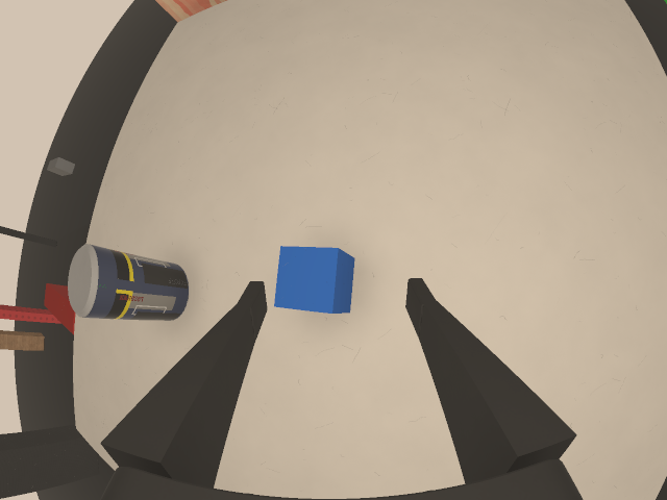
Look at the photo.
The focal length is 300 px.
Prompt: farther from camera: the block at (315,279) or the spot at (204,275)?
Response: the spot at (204,275)

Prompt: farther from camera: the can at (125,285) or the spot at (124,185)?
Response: the spot at (124,185)

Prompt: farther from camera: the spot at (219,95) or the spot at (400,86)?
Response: the spot at (219,95)

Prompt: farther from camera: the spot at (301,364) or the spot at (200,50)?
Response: the spot at (200,50)

